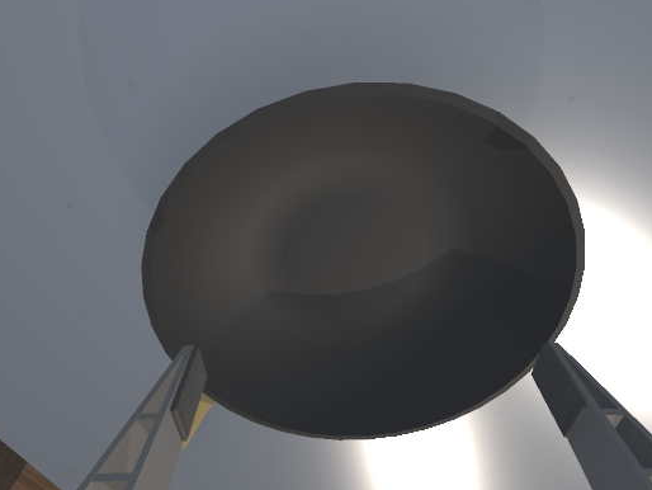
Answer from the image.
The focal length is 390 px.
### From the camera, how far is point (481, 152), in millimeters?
131 millimeters

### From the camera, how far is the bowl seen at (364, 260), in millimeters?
175 millimeters

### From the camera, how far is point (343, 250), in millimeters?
172 millimeters

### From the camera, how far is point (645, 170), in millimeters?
159 millimeters

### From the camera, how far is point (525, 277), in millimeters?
157 millimeters

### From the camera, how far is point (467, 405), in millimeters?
175 millimeters

